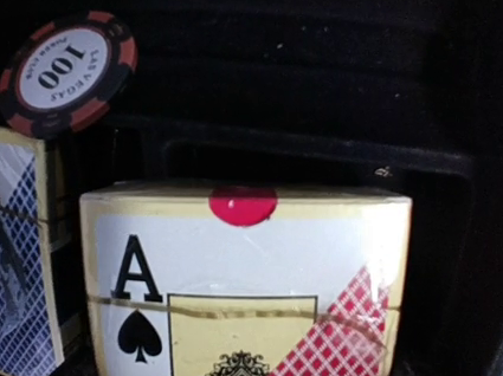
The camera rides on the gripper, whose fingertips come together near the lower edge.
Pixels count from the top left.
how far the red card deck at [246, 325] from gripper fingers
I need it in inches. 1.1 inches.
